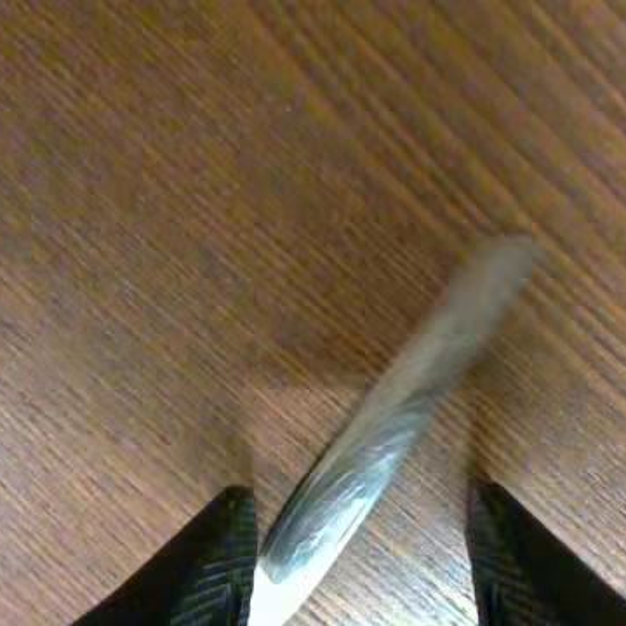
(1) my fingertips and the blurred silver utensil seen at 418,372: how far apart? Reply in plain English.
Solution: The distance separating the blurred silver utensil seen at 418,372 from the fingertips is 0.031 m.
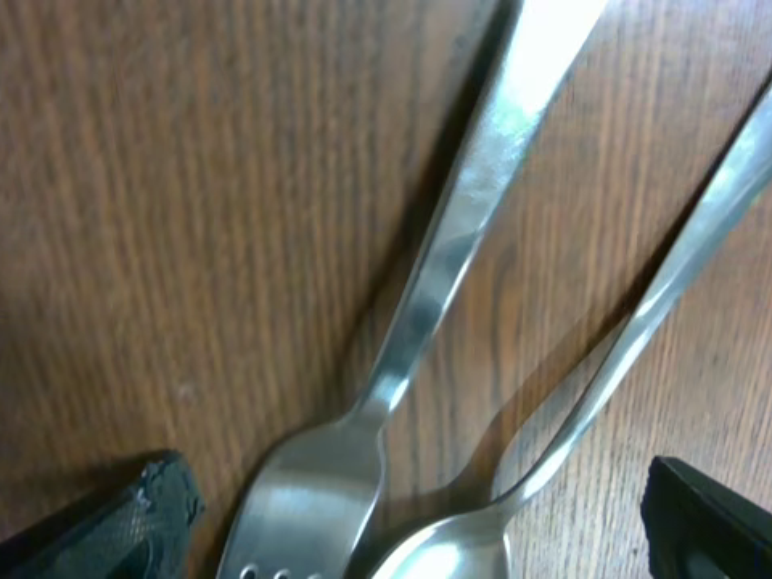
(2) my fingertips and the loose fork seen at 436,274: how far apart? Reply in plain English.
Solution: The distance separating the loose fork seen at 436,274 from the fingertips is 0.037 m.
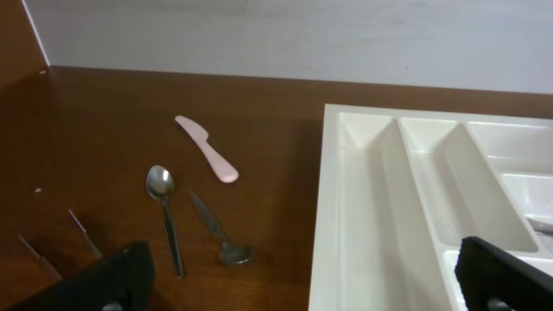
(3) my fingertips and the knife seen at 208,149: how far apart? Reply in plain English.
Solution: The distance separating the knife seen at 208,149 from the fingertips is 0.350 m.
